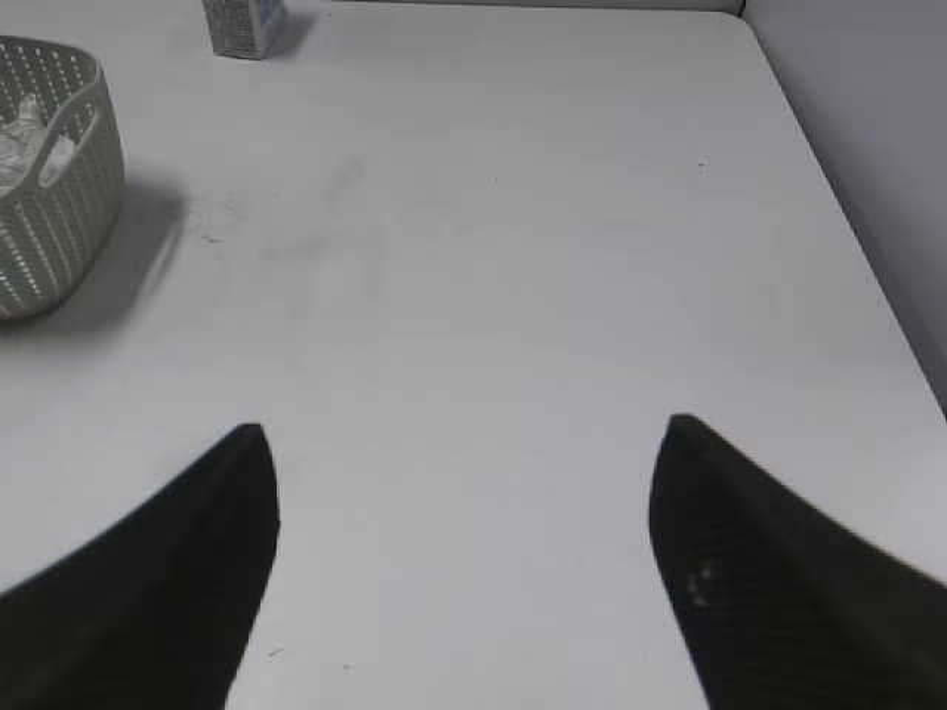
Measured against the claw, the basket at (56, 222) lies left.
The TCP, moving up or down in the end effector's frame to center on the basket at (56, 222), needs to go 3.3 cm down.
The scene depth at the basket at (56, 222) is 37.7 cm.
